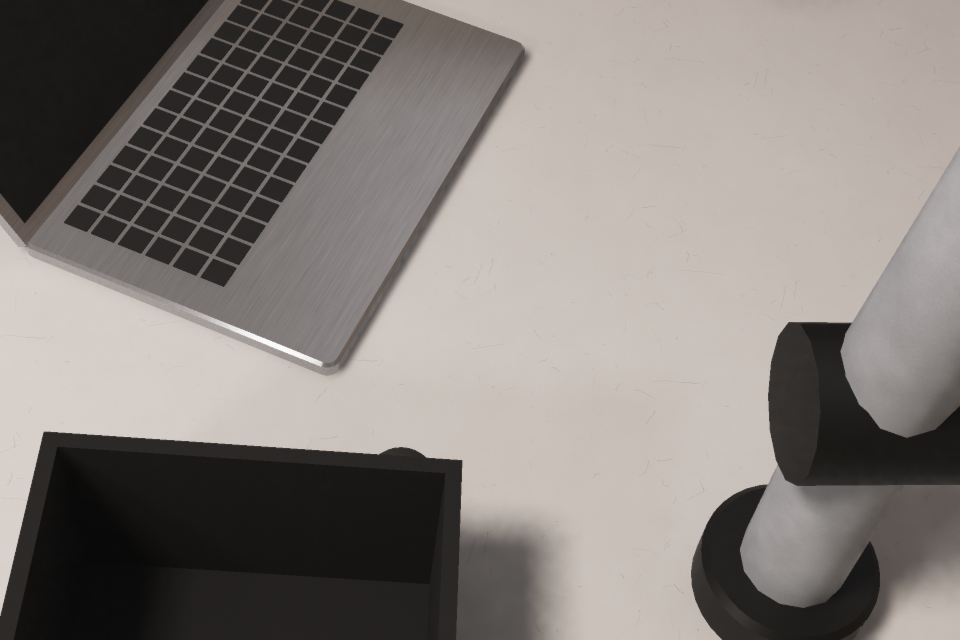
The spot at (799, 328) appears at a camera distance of 67.3 cm.
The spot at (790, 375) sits 68.5 cm from the camera.
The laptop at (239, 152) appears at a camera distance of 97.4 cm.
